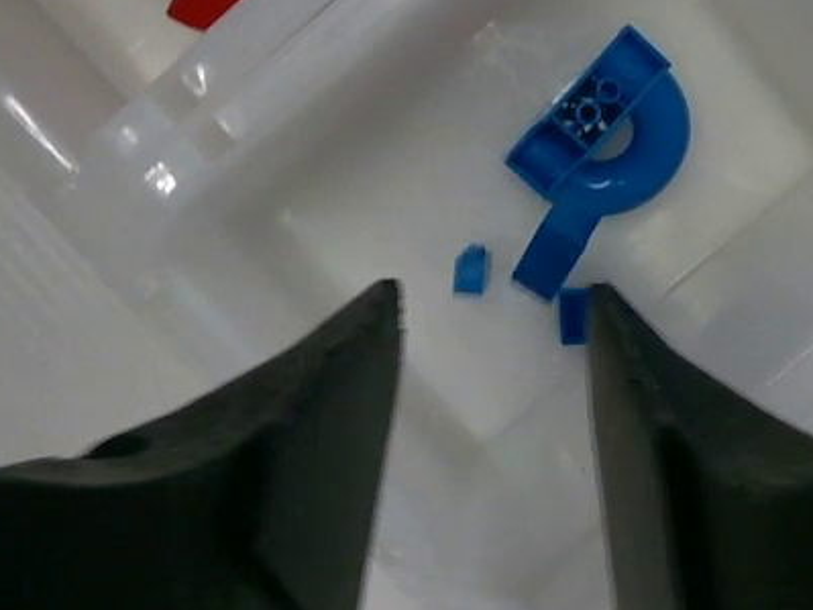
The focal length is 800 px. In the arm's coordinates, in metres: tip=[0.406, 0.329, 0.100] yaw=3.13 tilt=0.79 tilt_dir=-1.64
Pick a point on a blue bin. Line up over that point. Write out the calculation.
Blue bin: at (422, 147)
Going straight down, the gripper lands at: (487, 241)
Error right in the picture ≈ -0.018 m
Error up in the picture ≈ 0.027 m
Picture right, in the arm's axes = (cos(yaw), sin(yaw)) = (cos(3.13), sin(3.13)) = (-1.000, 0.012)
Picture up, in the arm's axes = (-sin(yaw), cos(yaw)) = (-0.012, -1.000)
Move = error right × picture right + error up × picture up = -0.018 × (-1.000, 0.012) + 0.027 × (-0.012, -1.000) = (0.018, -0.027) m
Goal = tip + move = (0.406, 0.329) + (0.018, -0.027) = (0.424, 0.302) m
Length of the move = √(0.018² + (-0.027)²) = 0.032 m
Lined up before the move (within 0.02 m)? 0.032 ≥ 0.02, so no
